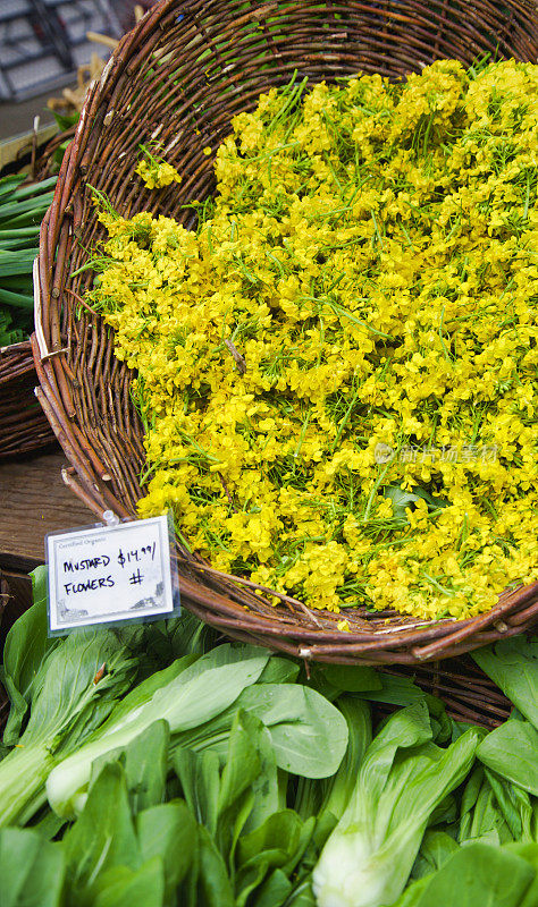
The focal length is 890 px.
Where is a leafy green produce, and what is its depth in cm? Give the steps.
Location: (158, 703)
Endpoints: (47, 789), (258, 649)
Size in the image = √((258 - 47)² + (789 - 649)²) = 253 px
Actual size ≈ 19.4 cm
Distance = focal length × actual size / size in the image = 890 × 19.4 / 253 = 68.2 cm
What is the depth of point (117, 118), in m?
0.874
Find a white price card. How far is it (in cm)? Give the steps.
Location: (109, 574)
Endpoints: (49, 594), (169, 553)
Size in the image = √((169 - 49)² + (594 - 553)²) = 127 px
Actual size ≈ 9.9 cm
Distance = focal length × actual size / size in the image = 890 × 9.9 / 127 = 69.4 cm
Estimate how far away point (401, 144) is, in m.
0.861
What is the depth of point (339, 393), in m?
0.787
